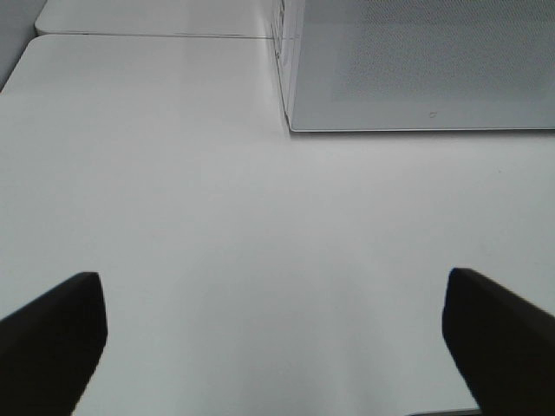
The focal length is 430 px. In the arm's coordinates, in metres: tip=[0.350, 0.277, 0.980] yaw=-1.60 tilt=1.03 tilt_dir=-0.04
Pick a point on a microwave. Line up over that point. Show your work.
Microwave: at (416, 65)
Spot straight below the gripper: below the image
Error right in the image ≈ 0.163 m
Error up in the image ≈ 0.355 m
Image right, in the arm's axes = (cos(yaw), sin(yaw)) = (cos(-1.60), sin(-1.60)) = (-0.029, -1.000)
Image up, in the arm's axes = (-sin(yaw), cos(yaw)) = (1.000, -0.029)
Move = error right × image right + error up × image up = 0.163 × (-0.029, -1.000) + 0.355 × (1.000, -0.029) = (0.350, -0.173) m
Goal = tip + move = (0.350, 0.277) + (0.350, -0.173) = (0.700, 0.104) m
Distance to move = √(0.350² + (-0.173)²) = 0.390 m
Lined up before the move (within 0.02 m)? 0.390 ≥ 0.02, so no
